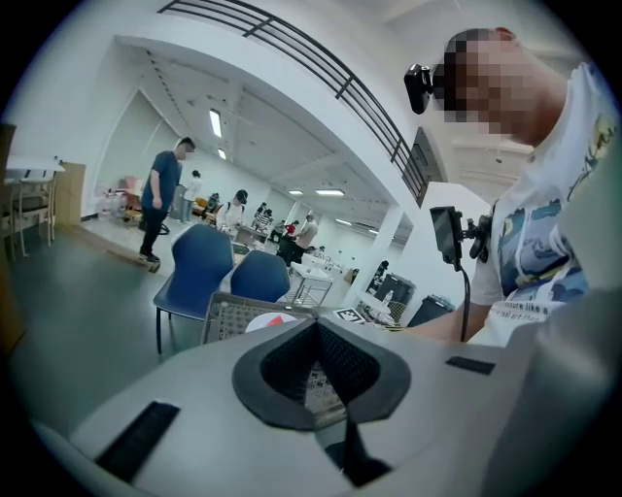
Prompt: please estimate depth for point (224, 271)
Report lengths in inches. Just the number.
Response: 38.8

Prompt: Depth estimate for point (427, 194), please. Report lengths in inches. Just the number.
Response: 125.6

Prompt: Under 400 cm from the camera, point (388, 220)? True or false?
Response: true

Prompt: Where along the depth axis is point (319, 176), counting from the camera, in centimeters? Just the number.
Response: 396.3

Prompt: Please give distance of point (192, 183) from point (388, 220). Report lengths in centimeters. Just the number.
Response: 519.7

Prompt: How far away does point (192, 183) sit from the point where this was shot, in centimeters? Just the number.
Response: 330.8

